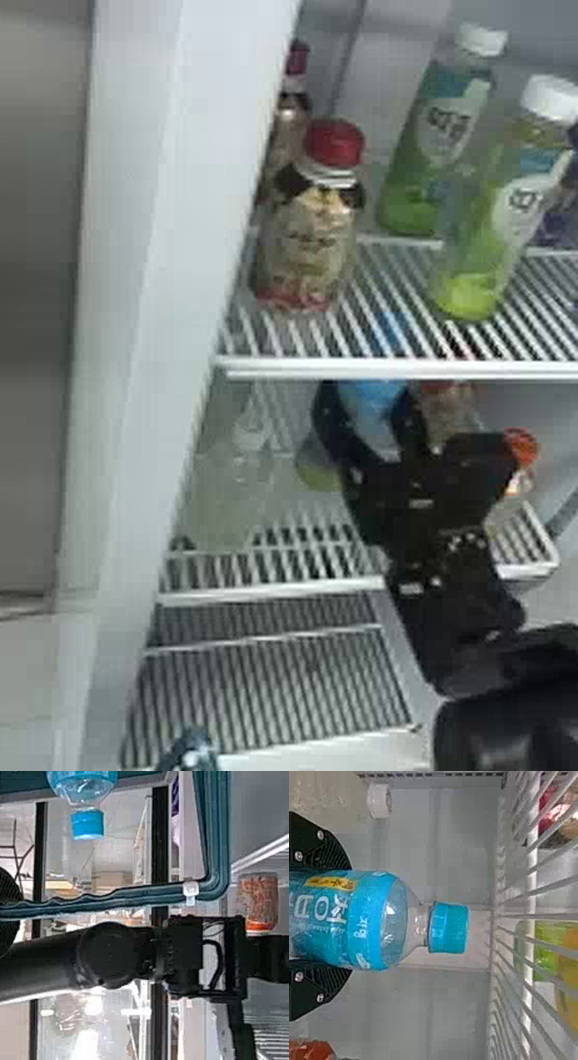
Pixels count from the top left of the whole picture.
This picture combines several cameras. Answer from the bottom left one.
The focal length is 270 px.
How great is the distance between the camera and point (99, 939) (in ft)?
0.94

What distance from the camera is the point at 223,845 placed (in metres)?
0.19

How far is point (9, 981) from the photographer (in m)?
0.29

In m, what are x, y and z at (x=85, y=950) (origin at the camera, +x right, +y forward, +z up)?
(-0.063, 0.283, -0.037)

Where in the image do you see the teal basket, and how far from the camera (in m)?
(29, 791), 0.355 m

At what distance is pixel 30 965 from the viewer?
0.955 feet

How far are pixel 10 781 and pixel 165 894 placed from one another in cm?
30.7

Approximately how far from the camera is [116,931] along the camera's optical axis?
0.29 metres

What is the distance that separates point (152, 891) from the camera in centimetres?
18.4

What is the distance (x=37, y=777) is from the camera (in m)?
0.35

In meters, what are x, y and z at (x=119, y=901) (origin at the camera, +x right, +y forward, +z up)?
(-0.018, 0.188, 0.010)

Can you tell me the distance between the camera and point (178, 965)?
31.9 centimetres
